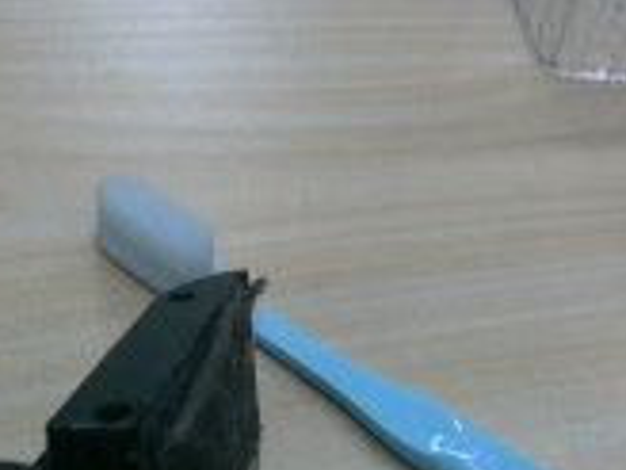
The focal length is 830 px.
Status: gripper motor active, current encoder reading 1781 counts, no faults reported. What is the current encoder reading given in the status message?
The current encoder reading is 1781 counts.
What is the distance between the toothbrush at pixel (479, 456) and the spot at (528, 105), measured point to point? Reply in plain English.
Roughly 11.3 cm in a straight line.
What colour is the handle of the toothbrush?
The handle of the toothbrush is light blue.
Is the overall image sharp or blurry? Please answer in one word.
Blurry.
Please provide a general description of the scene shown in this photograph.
A toothbrush lies diagonally on a surface with a pale wood-grain pattern. A dark gripper finger extends into view from the lower left, partly covering the toothbrush. Part of a clear, transparent object is visible in the upper right corner.
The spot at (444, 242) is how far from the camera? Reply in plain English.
18.9 cm.
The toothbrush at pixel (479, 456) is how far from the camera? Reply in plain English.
About 15.0 cm from the camera.
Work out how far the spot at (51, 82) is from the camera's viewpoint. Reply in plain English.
It's roughly 21.6 cm from the lens.
